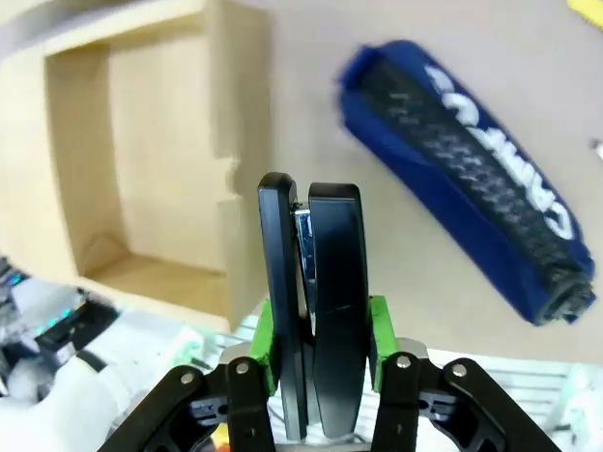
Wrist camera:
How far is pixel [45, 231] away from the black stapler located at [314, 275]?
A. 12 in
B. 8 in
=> A.
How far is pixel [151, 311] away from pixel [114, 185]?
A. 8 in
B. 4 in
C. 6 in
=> C.
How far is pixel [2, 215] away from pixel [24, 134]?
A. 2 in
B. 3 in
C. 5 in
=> C.
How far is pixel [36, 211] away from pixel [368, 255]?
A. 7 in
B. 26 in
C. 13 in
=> C.
